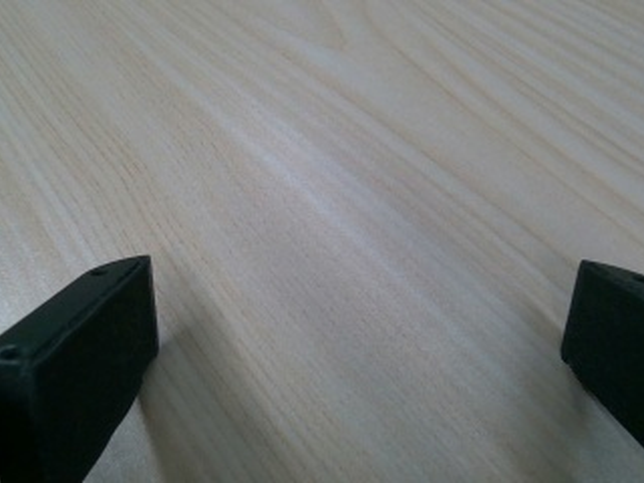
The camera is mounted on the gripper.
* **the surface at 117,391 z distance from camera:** 7 cm
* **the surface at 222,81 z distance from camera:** 14 cm
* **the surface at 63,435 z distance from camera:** 6 cm
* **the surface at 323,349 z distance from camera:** 10 cm
